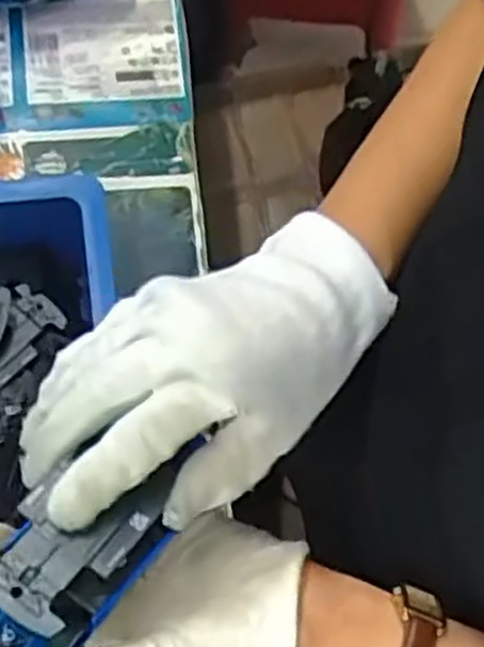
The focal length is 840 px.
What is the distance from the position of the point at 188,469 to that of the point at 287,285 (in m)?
0.09

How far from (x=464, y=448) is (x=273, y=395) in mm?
99

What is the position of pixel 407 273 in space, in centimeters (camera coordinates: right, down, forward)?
(7.0, -2.0, 37.1)

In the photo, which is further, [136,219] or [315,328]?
[136,219]

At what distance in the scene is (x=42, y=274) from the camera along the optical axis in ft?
2.03

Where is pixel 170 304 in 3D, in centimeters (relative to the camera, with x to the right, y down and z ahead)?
(-3.0, -0.7, 34.7)

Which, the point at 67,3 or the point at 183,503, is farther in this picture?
the point at 67,3

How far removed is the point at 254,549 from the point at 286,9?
1.38 metres

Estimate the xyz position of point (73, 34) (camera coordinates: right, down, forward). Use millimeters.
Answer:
(-147, -248, 756)

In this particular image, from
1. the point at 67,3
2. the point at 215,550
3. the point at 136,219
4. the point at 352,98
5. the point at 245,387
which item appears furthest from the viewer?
the point at 352,98

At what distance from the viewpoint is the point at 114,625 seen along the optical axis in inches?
13.88

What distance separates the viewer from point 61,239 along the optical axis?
24.02 inches

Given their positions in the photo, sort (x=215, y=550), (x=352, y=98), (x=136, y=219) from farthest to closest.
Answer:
(x=352, y=98), (x=136, y=219), (x=215, y=550)

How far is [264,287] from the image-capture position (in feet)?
1.15

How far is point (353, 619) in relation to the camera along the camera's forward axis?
35.2 centimetres

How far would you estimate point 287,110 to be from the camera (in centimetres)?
128.1

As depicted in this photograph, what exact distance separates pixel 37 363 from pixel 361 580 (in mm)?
288

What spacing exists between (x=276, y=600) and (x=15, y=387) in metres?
0.28

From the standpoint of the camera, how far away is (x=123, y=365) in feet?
1.09

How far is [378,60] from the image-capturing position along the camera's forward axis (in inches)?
44.28

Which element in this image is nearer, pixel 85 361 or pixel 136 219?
pixel 85 361

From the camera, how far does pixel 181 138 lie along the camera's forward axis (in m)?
0.73

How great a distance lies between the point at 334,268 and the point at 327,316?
0.079 feet
